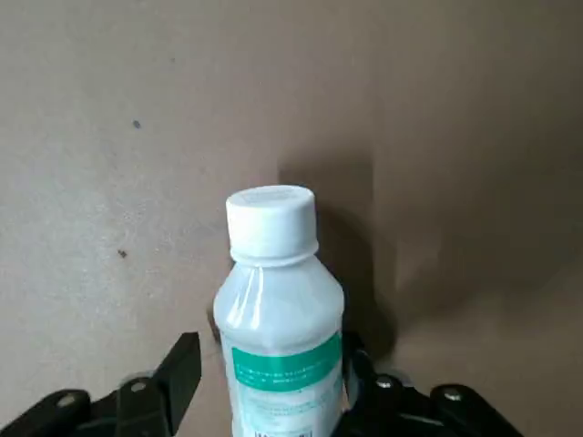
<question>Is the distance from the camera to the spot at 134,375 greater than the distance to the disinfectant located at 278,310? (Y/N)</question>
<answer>Y</answer>
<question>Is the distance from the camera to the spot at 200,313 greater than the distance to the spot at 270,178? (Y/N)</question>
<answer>Y</answer>
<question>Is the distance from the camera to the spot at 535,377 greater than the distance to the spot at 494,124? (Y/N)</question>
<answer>Y</answer>
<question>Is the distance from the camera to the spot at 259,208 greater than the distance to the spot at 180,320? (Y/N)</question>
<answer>N</answer>
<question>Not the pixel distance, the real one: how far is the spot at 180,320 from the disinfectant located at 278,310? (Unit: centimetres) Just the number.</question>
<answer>7.0</answer>
